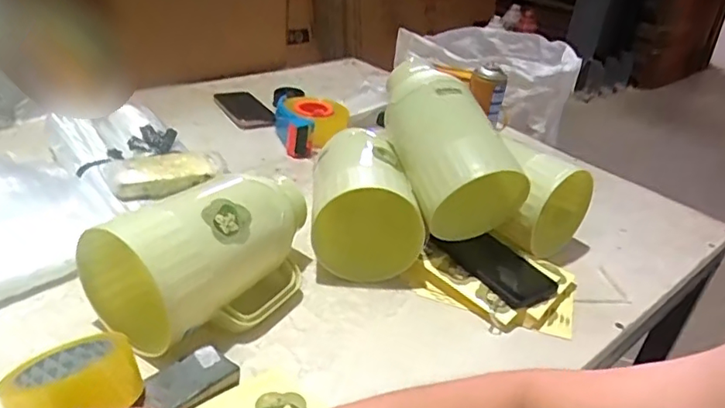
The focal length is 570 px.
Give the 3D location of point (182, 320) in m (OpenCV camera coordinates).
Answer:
(-0.173, 0.112, 0.551)

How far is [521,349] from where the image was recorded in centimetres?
66.4

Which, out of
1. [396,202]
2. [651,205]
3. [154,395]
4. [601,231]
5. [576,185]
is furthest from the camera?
[651,205]

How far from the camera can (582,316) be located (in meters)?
0.72

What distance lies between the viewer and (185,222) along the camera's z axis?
57.4 centimetres

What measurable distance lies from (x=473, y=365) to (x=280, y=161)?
536 mm

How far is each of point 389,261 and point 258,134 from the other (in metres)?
0.52

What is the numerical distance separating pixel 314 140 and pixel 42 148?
467 millimetres

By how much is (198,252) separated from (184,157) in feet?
1.03

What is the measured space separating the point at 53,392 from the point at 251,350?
0.20 m

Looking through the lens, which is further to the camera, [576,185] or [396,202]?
[576,185]

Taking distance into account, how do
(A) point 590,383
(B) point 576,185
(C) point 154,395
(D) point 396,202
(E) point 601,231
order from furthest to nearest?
(E) point 601,231 > (B) point 576,185 > (D) point 396,202 > (C) point 154,395 > (A) point 590,383

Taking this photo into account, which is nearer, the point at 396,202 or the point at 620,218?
the point at 396,202

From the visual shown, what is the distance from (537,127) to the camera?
1370 mm

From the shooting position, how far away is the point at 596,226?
87.9 cm

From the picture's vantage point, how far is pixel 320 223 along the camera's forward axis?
2.246 feet

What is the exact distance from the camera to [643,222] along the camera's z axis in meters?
0.93

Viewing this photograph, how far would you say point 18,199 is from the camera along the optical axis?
722 millimetres

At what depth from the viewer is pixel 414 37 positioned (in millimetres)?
1488

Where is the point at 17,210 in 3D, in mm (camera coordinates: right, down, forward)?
(-425, 8, 705)

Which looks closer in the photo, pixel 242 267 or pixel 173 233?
pixel 173 233

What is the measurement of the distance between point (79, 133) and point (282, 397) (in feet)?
1.94

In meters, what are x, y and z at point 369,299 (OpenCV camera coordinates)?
(0.009, 0.118, 0.707)
